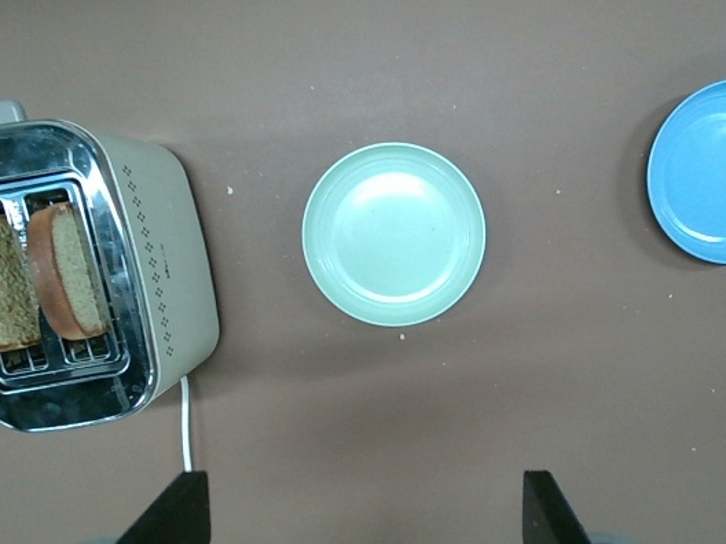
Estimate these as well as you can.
Question: Would the centre of the photo get closer to the toaster if the toaster were nudged slightly rightward?
[a] no
[b] yes
Answer: [b] yes

Question: In the camera's view, would moving the gripper a little to the left bring it sideways nearer to the toaster?
[a] yes
[b] no
Answer: [a] yes

